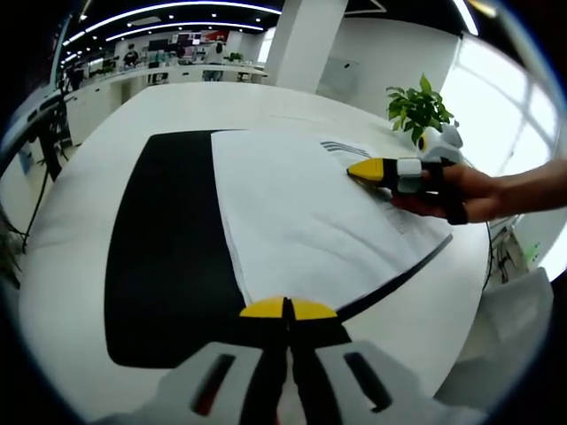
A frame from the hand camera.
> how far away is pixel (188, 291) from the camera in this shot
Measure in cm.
10.8 cm
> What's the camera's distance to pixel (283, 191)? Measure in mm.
203 mm
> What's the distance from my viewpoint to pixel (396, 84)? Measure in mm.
1849 mm
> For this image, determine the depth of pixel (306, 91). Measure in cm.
255.1 cm
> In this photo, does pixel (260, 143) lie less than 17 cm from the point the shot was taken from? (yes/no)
no
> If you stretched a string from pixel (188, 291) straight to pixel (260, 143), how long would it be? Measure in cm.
23.4 cm
